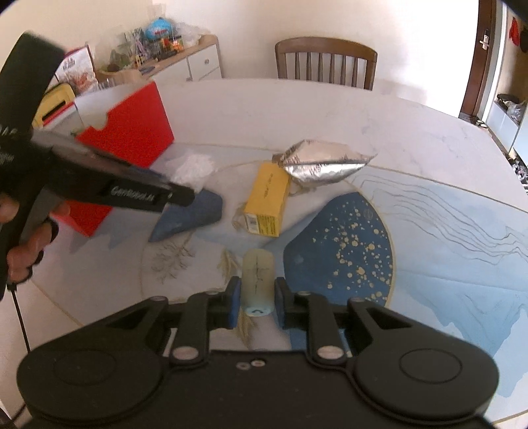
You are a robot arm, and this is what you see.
Ignore everything else; how wide is the yellow box?
A. 3.2 centimetres B. 5.8 centimetres C. 19.1 centimetres D. 10.6 centimetres
=> A
What distance separates the yellow box from the camera?
A. 34.3 centimetres B. 21.4 centimetres
=> B
